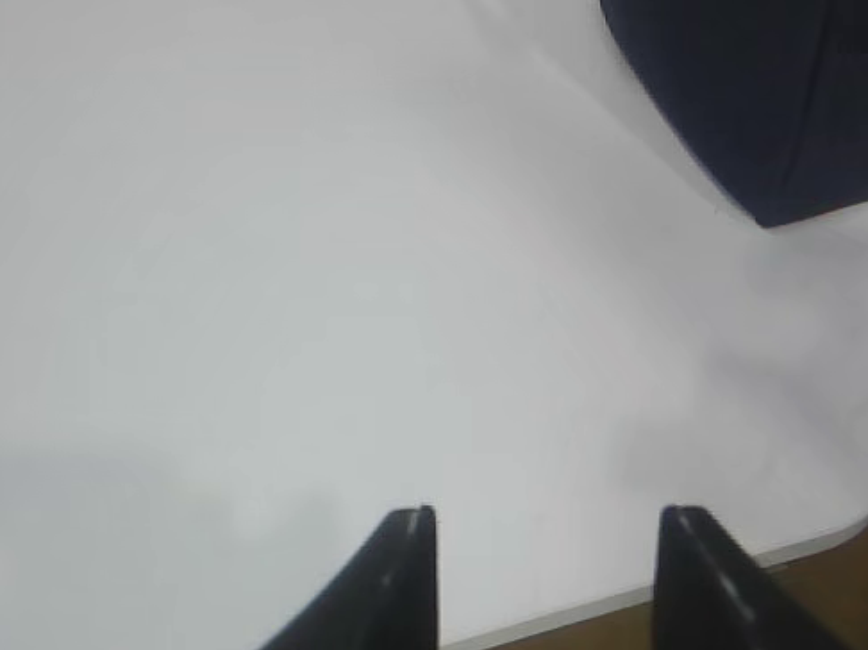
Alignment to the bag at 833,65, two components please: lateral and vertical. right: 12.1 cm and up: 4.7 cm
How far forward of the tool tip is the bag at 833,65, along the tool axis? 27.9 cm
